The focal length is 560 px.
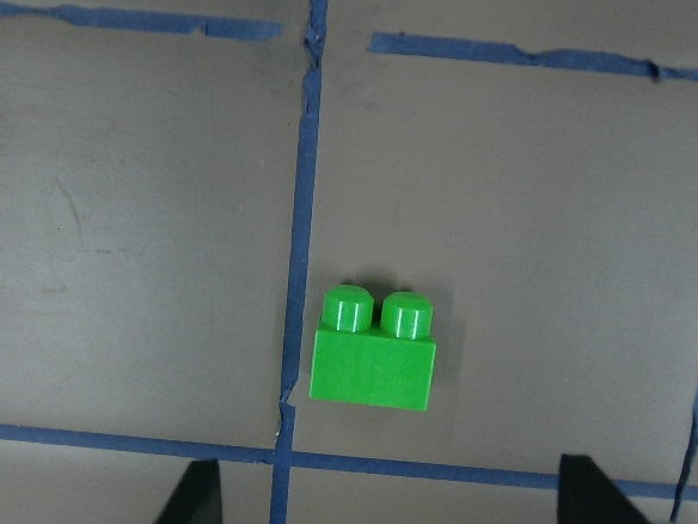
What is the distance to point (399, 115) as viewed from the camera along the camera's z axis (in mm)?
293

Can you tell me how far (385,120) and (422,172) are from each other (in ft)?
0.112

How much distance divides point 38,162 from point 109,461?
0.597 ft

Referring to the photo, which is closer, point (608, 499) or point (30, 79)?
point (608, 499)

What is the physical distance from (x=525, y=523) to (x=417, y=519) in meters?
0.067

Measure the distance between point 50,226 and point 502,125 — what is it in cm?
25.3

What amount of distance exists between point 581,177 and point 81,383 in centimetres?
30.8

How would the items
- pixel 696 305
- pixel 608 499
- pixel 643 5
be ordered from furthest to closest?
pixel 696 305, pixel 643 5, pixel 608 499

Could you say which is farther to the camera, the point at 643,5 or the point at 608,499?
the point at 643,5

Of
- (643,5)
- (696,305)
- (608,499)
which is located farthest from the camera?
(696,305)

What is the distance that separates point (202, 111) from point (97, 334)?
0.142 meters

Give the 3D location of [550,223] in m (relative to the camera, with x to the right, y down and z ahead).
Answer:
(0.110, -0.021, 0.304)

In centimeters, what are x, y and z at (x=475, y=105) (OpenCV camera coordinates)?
(6.6, -8.1, 29.2)

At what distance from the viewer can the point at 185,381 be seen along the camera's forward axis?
326 mm

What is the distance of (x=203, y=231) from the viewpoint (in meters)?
0.307

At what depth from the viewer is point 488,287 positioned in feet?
1.022

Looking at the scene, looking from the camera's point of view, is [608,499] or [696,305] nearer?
[608,499]

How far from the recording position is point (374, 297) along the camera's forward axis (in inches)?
12.33

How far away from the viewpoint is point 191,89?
0.958ft

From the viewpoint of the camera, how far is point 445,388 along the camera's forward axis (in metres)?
0.324

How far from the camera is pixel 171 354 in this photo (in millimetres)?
322

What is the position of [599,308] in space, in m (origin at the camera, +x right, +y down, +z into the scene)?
(0.141, 0.026, 0.313)

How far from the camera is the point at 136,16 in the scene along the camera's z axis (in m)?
0.285
